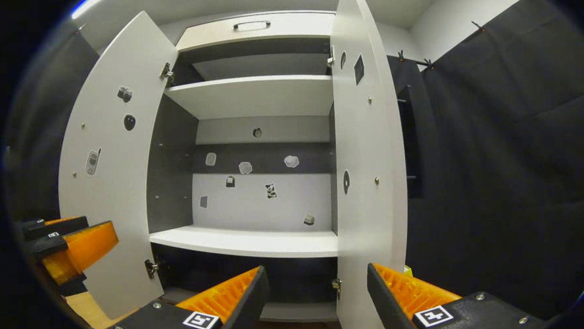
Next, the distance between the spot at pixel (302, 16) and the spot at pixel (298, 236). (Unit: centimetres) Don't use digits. seventy-six centimetres
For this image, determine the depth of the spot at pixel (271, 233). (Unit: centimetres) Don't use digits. sixty-four centimetres
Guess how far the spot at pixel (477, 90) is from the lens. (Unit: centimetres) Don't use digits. sixty-one centimetres
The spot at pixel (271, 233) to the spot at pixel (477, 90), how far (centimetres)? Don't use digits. one hundred ten centimetres
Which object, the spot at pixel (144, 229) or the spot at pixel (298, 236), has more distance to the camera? the spot at pixel (298, 236)
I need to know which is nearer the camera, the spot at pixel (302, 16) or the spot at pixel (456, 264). the spot at pixel (302, 16)
